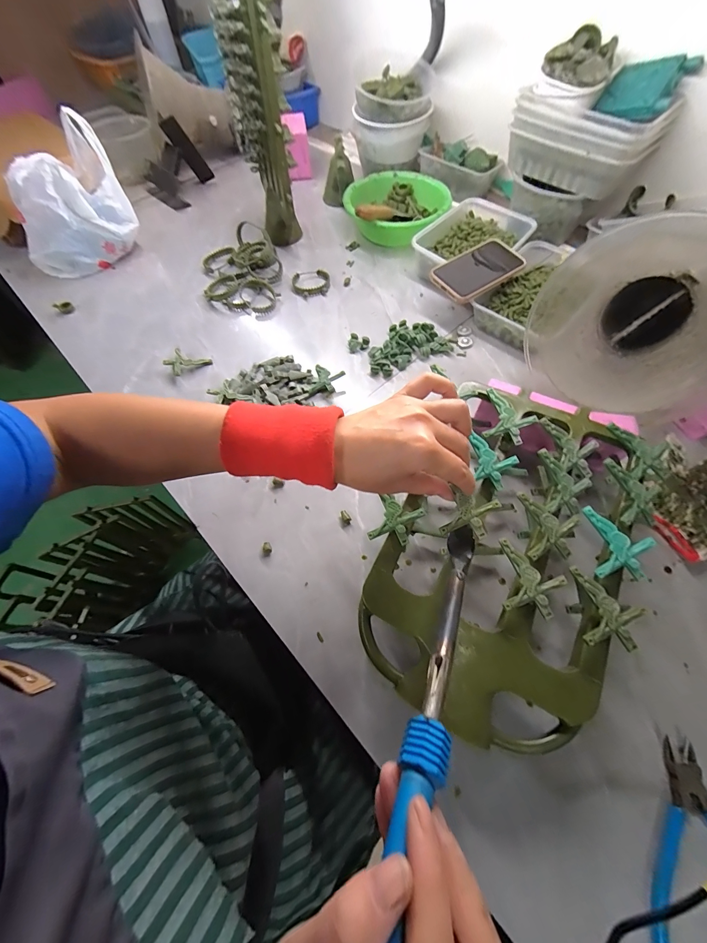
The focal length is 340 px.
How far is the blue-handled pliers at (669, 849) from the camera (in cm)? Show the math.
Edge pixels: (683, 736), (669, 942)
True size parallel to the image plane ≈ 15.9 cm
Apparent size = √((683 - 669)² + (942 - 736)²) = 206 px
Distance = focal length · true size / apparent size = 340 · 15.9 / 206 = 26.2 cm
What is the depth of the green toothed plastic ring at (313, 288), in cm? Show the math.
Edge pixels: (291, 284), (330, 284)
True size parallel to the image plane ≈ 7.1 cm
Apparent size = 330 - 291 = 39 px
Distance = focal length · true size / apparent size = 340 · 7.1 / 39 = 61.9 cm
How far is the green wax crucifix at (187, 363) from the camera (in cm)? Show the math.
Edge pixels: (171, 374), (211, 359)
True size parallel to the image plane ≈ 6.6 cm
Apparent size = √((211 - 171)² + (374 - 359)²) = 43 px
Distance = focal length · true size / apparent size = 340 · 6.6 / 43 = 52.2 cm
